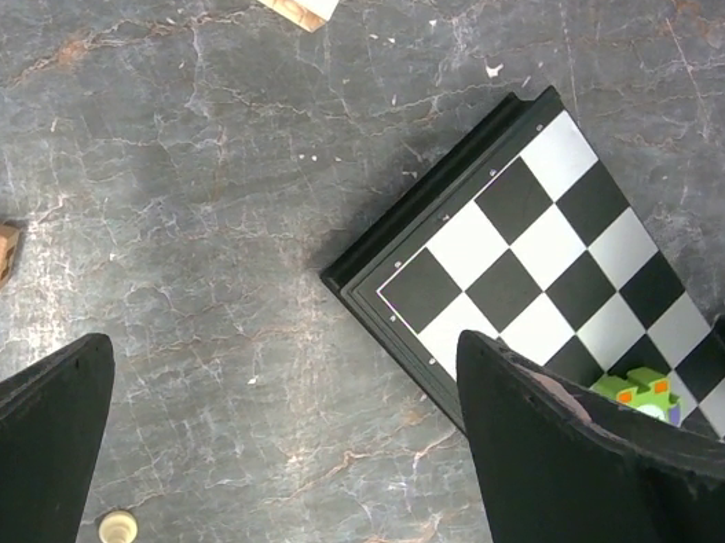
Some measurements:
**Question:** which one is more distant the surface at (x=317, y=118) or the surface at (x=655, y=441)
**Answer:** the surface at (x=317, y=118)

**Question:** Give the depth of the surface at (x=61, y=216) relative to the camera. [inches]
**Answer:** 11.4 in

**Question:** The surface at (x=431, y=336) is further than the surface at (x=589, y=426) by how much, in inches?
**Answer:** 9.6 in

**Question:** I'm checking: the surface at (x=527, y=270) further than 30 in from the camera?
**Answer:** no

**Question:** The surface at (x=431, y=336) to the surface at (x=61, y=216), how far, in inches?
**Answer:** 8.1 in

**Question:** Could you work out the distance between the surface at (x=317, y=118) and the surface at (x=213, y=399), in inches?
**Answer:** 6.7 in

